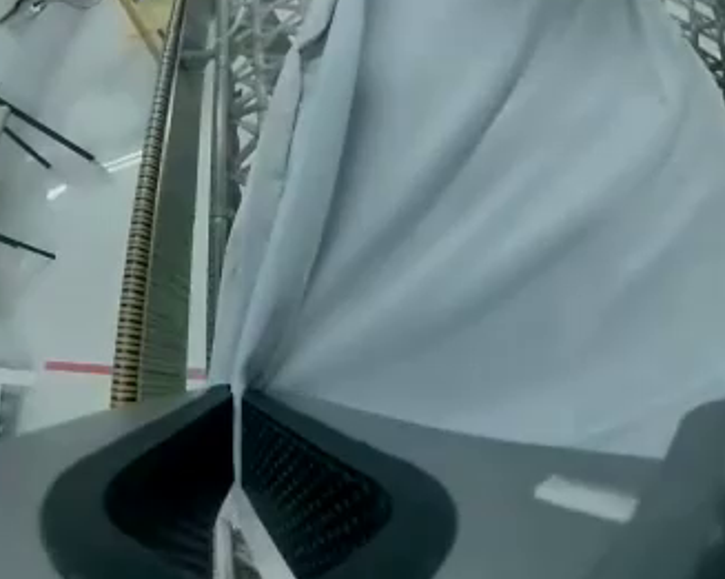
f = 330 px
**Question:** Check: the spot at pixel x=116, y=16 nearer than 3000 millimetres to camera? Return a boolean.
**Answer:** True

**Question:** How far is it from the spot at pixel x=162, y=220 over to the spot at pixel x=80, y=367?
**Answer:** 1105 millimetres

**Question:** In this picture, how far from the camera is the spot at pixel x=80, y=367?
**Answer:** 870 millimetres

**Question:** Measure the straight-line distance from the spot at pixel x=87, y=331 to the spot at pixel x=36, y=43.
**Answer:** 2538 millimetres

